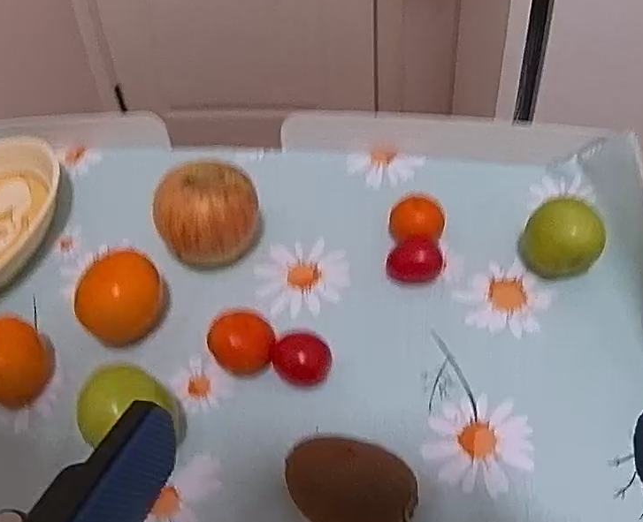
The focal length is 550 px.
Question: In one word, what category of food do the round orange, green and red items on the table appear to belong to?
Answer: Fruit

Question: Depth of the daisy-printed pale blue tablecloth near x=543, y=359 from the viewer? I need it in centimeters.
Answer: The camera is separated from the daisy-printed pale blue tablecloth near x=543, y=359 by 29.7cm.

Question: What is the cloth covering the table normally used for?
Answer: Protecting and decorating a table

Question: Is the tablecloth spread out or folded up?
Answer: The tablecloth is spread out over the table.

